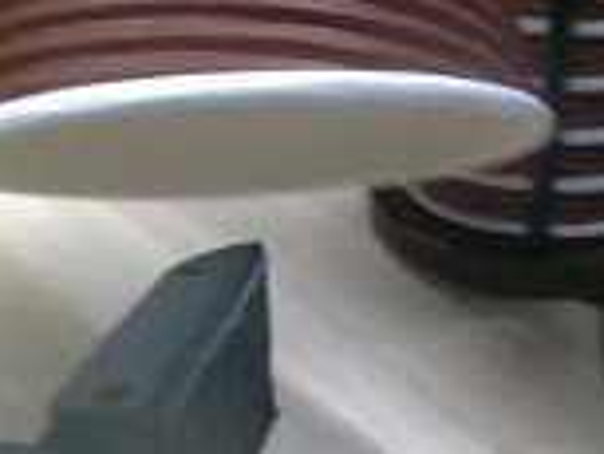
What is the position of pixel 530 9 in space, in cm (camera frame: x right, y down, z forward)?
(5.5, -5.2, 20.0)

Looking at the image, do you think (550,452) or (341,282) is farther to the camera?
(341,282)

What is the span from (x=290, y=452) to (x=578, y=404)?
0.220 ft

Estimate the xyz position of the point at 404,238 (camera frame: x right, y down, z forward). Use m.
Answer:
(0.030, 0.003, 0.248)

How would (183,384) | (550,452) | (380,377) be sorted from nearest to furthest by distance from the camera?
(183,384) < (550,452) < (380,377)

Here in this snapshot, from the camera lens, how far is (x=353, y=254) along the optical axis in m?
0.256

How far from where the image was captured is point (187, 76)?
0.326 ft

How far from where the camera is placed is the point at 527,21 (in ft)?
0.663

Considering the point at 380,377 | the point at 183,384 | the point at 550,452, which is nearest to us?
the point at 183,384

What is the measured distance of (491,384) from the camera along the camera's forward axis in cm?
20.2

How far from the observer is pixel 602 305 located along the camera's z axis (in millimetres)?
221

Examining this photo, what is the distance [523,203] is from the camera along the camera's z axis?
0.225m

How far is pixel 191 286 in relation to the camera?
9.5 cm

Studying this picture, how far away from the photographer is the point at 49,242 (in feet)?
0.898

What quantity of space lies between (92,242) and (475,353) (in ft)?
0.406

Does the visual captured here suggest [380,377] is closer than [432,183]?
Yes

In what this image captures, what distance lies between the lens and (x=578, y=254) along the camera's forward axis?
0.743 feet

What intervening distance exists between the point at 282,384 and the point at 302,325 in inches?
0.89

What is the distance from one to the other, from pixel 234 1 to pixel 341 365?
12.8 cm

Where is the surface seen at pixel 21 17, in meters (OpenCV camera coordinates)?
(-0.032, -0.024, 0.108)

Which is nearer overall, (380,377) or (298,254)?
(380,377)

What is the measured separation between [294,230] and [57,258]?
0.226 ft
